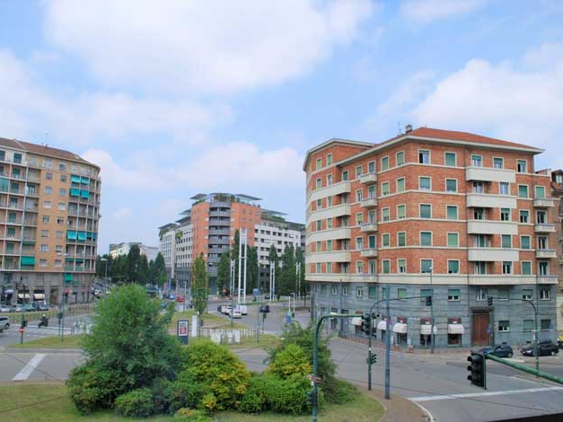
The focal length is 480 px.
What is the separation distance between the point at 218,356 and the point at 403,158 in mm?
33313

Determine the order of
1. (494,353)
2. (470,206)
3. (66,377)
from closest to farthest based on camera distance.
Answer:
(66,377), (494,353), (470,206)

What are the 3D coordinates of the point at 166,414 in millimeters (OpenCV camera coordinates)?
(-5161, 9128, 21348)

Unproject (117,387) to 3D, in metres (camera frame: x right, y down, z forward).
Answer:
(-7.55, 8.11, 21.82)

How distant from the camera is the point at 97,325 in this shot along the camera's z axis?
22767 millimetres

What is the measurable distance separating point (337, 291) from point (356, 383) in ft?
98.9

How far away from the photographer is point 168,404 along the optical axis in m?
21.7

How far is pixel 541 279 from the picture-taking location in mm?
50749

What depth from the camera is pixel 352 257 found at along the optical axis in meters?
56.8

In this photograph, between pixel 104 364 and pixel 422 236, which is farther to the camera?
pixel 422 236

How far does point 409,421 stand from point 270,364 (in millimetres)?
7254

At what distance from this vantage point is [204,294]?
5990 cm

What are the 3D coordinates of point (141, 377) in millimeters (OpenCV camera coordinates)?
(-6550, 7787, 22214)

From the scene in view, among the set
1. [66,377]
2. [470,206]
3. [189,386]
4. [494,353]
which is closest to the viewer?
[189,386]

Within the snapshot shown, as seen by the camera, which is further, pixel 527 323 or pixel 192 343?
pixel 527 323

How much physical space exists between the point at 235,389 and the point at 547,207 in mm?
43857

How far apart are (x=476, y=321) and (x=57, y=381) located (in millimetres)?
38348

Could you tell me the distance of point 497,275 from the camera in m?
48.7

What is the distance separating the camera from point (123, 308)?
2276 centimetres

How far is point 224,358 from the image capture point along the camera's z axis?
22798 mm

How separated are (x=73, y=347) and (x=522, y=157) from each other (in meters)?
49.1

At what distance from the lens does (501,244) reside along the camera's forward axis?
4948 cm

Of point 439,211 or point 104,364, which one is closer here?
point 104,364
